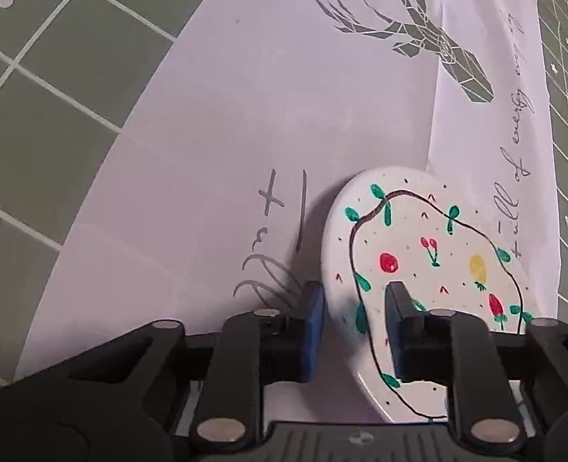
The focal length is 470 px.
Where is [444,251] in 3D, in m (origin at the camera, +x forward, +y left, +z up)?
(0.209, -0.074, -0.010)

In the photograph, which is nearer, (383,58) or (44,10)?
(44,10)

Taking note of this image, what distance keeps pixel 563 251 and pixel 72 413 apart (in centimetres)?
35.1

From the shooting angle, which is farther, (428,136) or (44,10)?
(428,136)

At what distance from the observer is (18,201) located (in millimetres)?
133

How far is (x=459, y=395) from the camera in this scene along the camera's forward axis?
0.070 m

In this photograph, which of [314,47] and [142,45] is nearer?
[142,45]

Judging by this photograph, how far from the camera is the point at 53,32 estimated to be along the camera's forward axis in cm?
14.9

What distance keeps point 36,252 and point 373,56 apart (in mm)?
198

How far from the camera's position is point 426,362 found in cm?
10.5

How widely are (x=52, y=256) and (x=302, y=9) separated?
6.69 inches

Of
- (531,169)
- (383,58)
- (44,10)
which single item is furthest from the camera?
(531,169)

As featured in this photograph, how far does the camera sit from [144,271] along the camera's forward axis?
15.2cm

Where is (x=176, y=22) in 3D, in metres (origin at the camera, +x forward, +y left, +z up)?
(0.180, 0.048, 0.085)

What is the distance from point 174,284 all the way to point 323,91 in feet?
0.383

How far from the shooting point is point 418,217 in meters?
0.206

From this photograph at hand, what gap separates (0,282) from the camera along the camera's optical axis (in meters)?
0.125

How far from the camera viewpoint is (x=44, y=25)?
0.482 ft

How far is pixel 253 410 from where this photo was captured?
7.1cm

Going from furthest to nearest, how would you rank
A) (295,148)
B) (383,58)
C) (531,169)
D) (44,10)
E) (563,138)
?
(563,138) > (531,169) > (383,58) > (295,148) > (44,10)

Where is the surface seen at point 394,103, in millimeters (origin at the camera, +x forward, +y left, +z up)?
(241, -59, 69)

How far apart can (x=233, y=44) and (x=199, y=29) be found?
0.017 m

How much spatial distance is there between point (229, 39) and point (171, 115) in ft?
0.161
